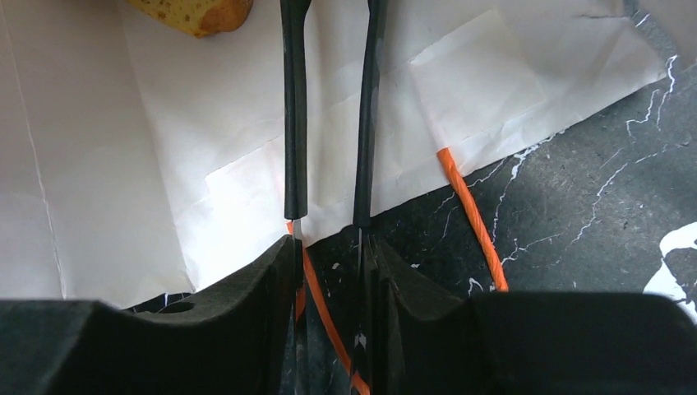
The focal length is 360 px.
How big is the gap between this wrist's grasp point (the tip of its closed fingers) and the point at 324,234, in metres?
0.014

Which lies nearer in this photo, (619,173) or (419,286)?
(419,286)

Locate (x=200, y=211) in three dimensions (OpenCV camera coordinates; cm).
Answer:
(-7.8, 0.6, 18.8)

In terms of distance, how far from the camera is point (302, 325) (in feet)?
0.549

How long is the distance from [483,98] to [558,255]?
0.210 feet

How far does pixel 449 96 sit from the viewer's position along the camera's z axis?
141mm

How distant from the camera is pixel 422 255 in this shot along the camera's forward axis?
0.145 m

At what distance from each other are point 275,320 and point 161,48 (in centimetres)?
17.1

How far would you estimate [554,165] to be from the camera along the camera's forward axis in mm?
127

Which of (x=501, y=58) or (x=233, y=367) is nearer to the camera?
(x=233, y=367)

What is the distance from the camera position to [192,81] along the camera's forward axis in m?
0.190

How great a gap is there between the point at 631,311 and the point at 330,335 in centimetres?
14.2

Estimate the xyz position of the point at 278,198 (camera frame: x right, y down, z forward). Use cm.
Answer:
(-3.4, -0.1, 17.1)

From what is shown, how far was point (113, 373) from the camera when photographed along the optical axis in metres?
0.038

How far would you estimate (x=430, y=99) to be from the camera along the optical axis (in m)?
0.144

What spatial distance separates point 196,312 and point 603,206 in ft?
0.425

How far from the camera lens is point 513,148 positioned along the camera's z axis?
0.132 metres

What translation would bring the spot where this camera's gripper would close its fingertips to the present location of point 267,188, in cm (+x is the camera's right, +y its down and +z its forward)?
(-3.1, -2.4, 2.4)

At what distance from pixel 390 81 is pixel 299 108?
0.040 meters

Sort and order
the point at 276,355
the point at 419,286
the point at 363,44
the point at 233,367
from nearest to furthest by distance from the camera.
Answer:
the point at 233,367, the point at 419,286, the point at 276,355, the point at 363,44

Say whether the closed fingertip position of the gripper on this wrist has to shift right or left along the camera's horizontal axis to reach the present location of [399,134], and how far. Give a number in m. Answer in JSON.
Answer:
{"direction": "right", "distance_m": 0.030}

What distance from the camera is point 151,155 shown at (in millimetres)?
193

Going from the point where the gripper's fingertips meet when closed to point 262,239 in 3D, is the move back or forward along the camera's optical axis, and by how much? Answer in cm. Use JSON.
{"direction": "forward", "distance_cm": 2.5}

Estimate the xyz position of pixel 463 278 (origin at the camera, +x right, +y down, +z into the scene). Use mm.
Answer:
(45, 30, 139)

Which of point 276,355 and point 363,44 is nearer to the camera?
point 276,355

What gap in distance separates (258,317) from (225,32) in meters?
0.157

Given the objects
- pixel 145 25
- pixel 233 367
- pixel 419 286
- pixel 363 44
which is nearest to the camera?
pixel 233 367
